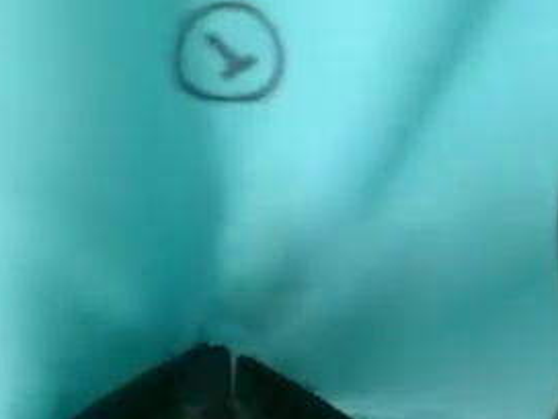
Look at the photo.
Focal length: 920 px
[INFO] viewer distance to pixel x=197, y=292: 126 mm.
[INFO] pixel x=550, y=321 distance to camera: 124 mm.
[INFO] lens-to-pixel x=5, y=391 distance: 133 mm.
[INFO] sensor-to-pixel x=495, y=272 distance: 121 mm.
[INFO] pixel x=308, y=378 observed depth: 130 mm.
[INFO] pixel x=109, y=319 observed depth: 128 mm.
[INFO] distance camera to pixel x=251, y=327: 128 mm.
